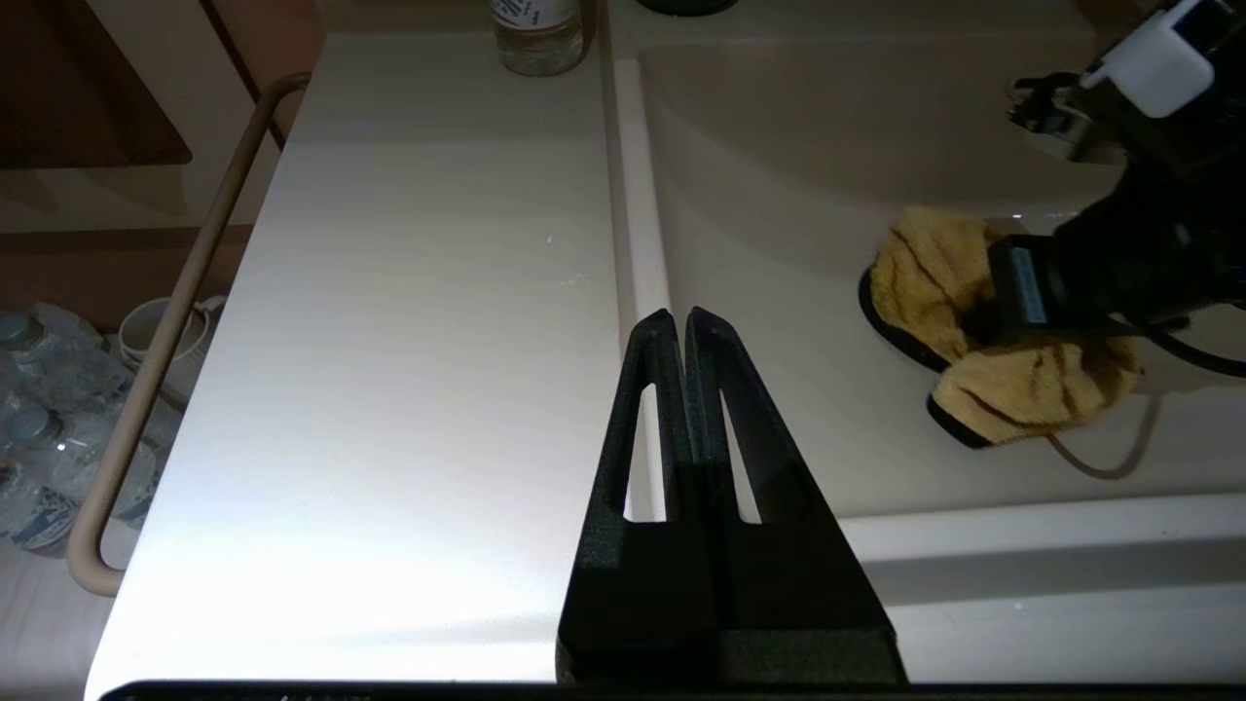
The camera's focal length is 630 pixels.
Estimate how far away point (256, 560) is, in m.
0.319
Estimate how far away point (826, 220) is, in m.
0.522
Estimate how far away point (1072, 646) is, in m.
0.280
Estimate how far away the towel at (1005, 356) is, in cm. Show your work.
Actual span ≈ 16.9 cm
Opposite edges: (879, 253), (1086, 423)
Apparent span = √((1086 − 879)² + (423 − 253)²) = 268 px
Distance = focal length × actual span / apparent span = 630 × 16.9 / 268 = 39.7 cm
